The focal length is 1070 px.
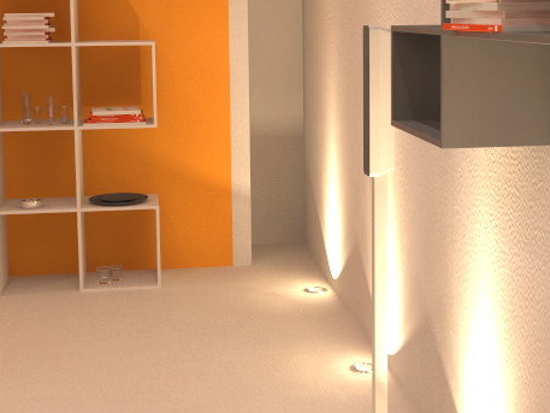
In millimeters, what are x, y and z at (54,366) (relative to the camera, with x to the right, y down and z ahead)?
(-851, 615, 4207)

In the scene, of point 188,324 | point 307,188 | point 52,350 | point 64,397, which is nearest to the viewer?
point 64,397

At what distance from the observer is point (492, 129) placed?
92.5 inches

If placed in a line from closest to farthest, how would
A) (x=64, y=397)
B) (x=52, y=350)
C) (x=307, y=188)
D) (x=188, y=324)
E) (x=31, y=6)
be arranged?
(x=64, y=397)
(x=52, y=350)
(x=188, y=324)
(x=31, y=6)
(x=307, y=188)

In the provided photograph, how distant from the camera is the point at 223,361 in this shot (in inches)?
166

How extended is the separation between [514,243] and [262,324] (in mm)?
2199

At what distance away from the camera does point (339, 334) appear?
4.55 meters

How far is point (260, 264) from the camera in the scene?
19.0 ft

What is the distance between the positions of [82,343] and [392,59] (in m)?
2.25

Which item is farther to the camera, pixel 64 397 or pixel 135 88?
pixel 135 88

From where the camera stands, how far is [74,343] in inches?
177

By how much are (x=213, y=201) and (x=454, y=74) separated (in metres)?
3.46

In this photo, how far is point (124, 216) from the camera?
564 cm

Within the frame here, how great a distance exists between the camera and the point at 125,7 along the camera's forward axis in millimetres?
5446

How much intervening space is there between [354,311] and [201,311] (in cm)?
71

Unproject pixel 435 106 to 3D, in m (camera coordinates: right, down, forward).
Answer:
(0.42, -0.26, 2.81)

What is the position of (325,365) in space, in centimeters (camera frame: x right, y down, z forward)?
(20, 61, 416)

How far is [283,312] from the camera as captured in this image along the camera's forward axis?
4883mm

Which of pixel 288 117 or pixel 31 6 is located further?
pixel 288 117

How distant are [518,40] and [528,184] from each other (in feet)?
2.46

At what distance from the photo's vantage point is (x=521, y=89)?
2341mm

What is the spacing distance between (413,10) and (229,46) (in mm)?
2162

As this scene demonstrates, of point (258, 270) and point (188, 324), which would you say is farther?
point (258, 270)
